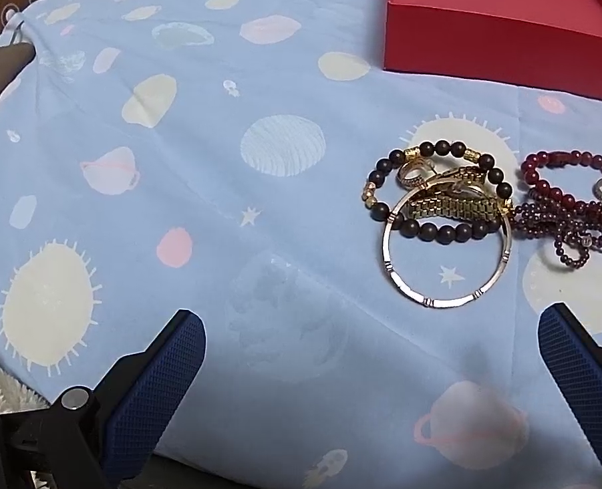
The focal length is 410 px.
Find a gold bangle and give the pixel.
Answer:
(441, 303)

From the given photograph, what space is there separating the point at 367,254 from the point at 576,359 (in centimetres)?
10.6

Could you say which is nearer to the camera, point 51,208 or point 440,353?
point 440,353

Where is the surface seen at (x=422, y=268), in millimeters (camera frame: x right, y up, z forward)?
(51, -11, 169)

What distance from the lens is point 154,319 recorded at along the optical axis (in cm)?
16.7

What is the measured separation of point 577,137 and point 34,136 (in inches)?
14.30

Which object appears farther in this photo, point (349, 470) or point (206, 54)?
point (206, 54)

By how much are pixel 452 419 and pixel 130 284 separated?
0.473 feet

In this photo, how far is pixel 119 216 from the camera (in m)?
0.20

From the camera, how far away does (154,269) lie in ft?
0.59

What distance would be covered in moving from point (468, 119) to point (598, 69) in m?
0.11

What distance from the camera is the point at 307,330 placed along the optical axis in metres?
0.16

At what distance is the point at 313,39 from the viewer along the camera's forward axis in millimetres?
272

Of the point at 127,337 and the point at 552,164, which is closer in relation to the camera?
the point at 127,337

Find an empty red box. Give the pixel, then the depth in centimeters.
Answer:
[535, 49], 20.2 centimeters

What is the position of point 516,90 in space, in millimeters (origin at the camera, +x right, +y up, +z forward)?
(138, 98, 226)

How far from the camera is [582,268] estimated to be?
0.16 m

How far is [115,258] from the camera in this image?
185 mm

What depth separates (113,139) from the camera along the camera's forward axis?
0.23m
